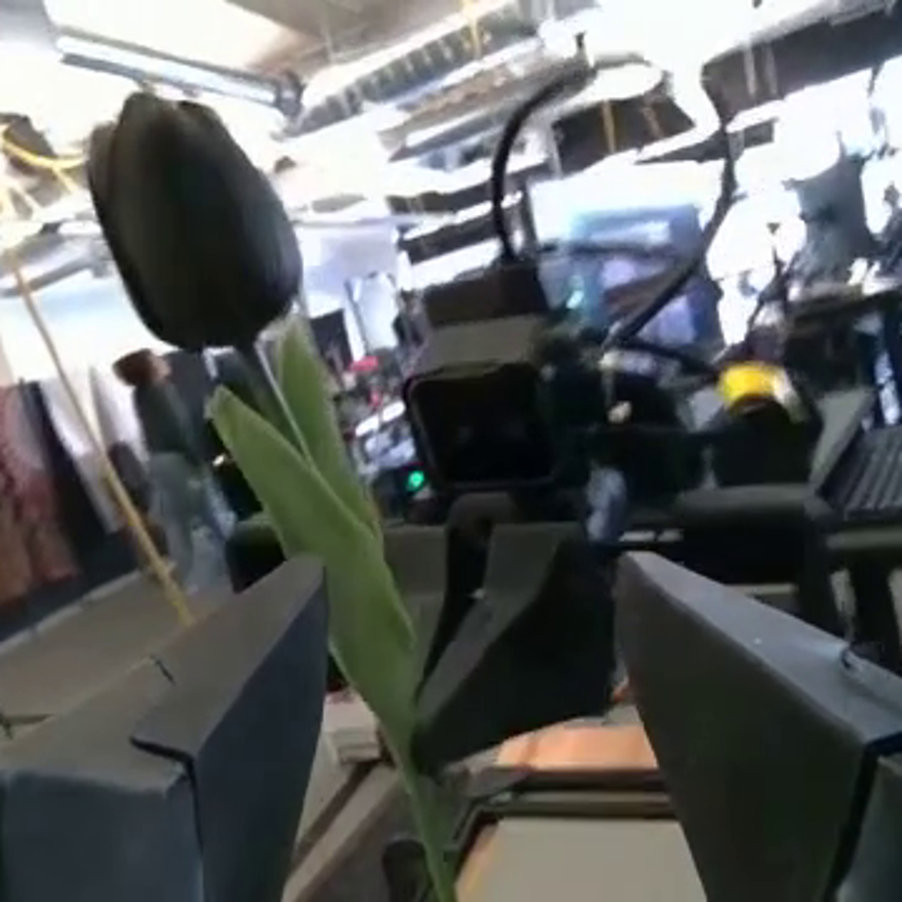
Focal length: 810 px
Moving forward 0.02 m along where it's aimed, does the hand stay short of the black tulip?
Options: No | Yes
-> Yes
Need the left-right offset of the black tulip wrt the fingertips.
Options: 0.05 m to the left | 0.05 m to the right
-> 0.05 m to the left
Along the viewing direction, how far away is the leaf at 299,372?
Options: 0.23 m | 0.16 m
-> 0.16 m
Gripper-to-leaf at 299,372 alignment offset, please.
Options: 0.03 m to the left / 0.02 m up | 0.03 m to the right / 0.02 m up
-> 0.03 m to the left / 0.02 m up
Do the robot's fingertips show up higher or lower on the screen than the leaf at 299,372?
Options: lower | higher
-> lower
